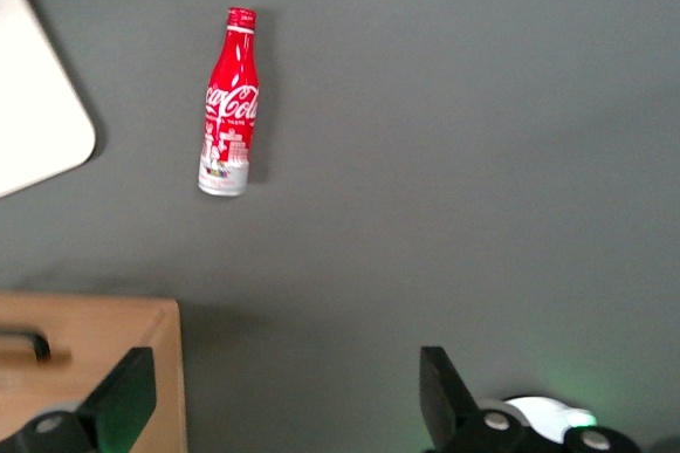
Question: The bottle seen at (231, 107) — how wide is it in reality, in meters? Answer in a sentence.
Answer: A gripper closing on the bottle seen at (231, 107) needs an opening of about 0.051 meters.

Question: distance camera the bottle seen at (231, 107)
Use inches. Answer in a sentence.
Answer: The distance between the lens and the bottle seen at (231, 107) is 17.2 inches.

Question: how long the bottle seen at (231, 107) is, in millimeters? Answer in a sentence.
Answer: The physical length of the bottle seen at (231, 107) comes to roughly 186 millimeters.

